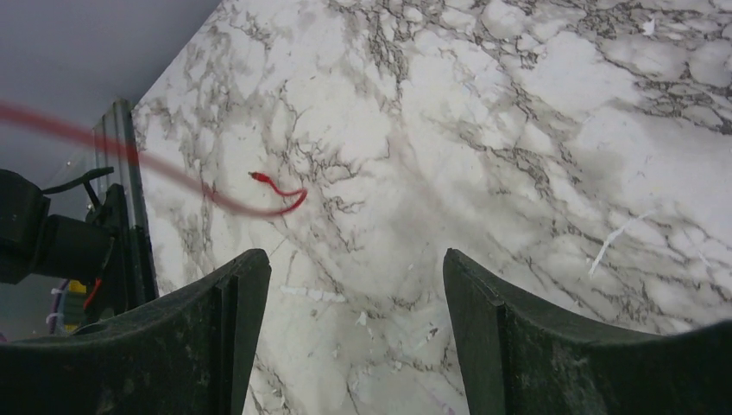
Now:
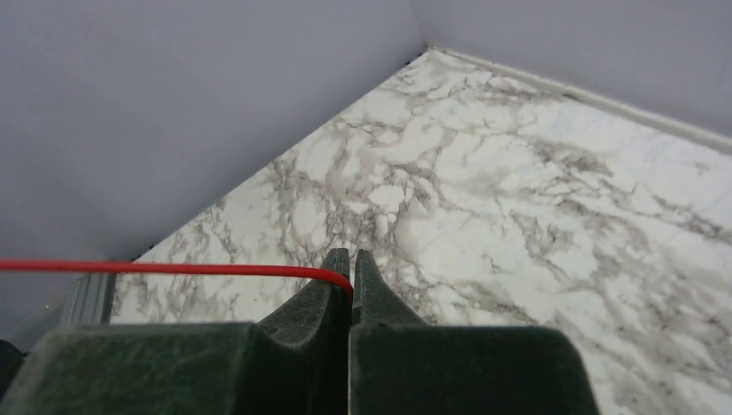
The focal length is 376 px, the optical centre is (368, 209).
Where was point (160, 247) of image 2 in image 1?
[173, 67]
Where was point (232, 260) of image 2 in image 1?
[267, 47]
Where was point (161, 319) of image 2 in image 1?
[195, 138]
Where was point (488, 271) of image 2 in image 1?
out of view
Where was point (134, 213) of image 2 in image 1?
[128, 31]
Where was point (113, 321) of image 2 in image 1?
[141, 157]
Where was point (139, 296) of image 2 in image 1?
[163, 124]
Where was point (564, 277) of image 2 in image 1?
out of view
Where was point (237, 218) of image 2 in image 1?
[261, 0]
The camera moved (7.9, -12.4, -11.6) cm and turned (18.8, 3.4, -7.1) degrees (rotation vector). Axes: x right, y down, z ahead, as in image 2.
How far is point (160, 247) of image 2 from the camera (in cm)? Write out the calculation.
In image 1: (173, 67)
Lens distortion: small
With the camera's turn undone = (173, 67) rotated by (-18.8, -3.4, 7.1) degrees = (171, 171)
Shift in y = 171 - 247 = -76 px
Pixels from centre = 171 - 209 = -38 px
Depth = (focal length · move down - pixels from centre · move ahead) / shift = (376 · (-12.4) - (-38) · (-11.6)) / (-76) = (-4662.4 - 440.8) / (-76) = -5103.2 / (-76) = 67.1 cm
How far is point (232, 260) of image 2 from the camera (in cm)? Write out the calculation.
In image 1: (267, 47)
Lens distortion: small
With the camera's turn undone = (267, 47) rotated by (-18.8, -3.4, 7.1) degrees = (264, 166)
Shift in y = 166 - 260 = -94 px
Pixels from centre = 166 - 209 = -43 px
Depth = (focal length · move down - pixels from centre · move ahead) / shift = (376 · (-12.4) - (-43) · (-11.6)) / (-94) = (-4662.4 - 498.8) / (-94) = -5161.2 / (-94) = 54.9 cm
